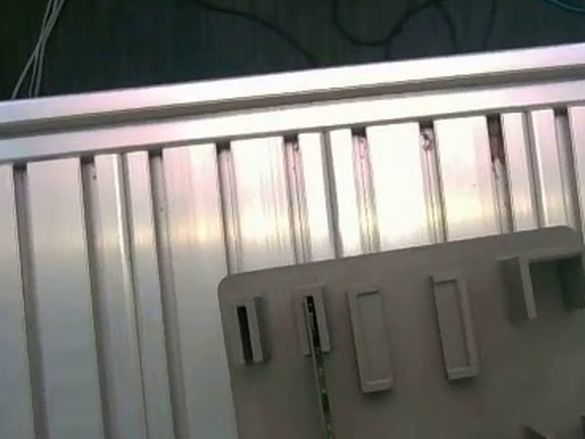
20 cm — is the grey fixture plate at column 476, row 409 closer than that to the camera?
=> no
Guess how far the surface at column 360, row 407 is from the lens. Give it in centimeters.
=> 34.2 cm
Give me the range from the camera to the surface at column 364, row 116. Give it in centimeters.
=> 37.2 cm
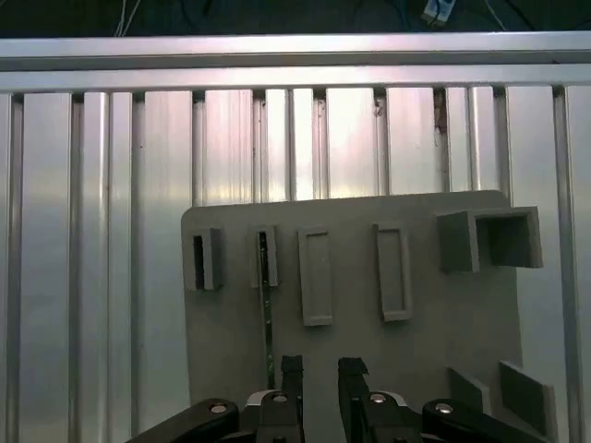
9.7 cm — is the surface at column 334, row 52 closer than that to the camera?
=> no
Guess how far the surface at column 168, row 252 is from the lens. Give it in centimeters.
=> 23.4 cm
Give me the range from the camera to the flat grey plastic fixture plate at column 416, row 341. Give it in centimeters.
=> 22.5 cm
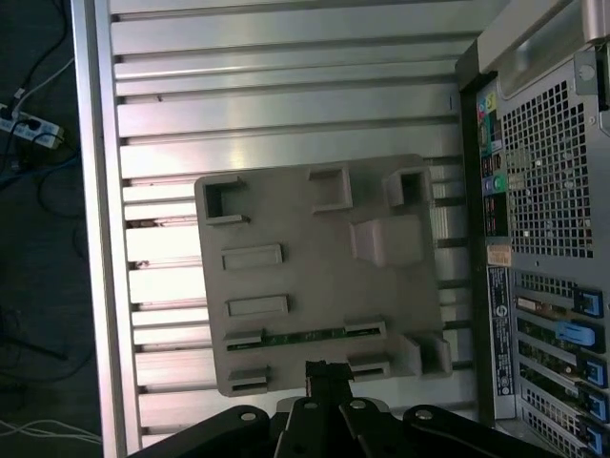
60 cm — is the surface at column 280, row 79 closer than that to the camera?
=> yes
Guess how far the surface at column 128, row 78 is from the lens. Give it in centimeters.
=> 36.0 cm
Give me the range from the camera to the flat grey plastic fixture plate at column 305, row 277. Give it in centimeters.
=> 35.2 cm
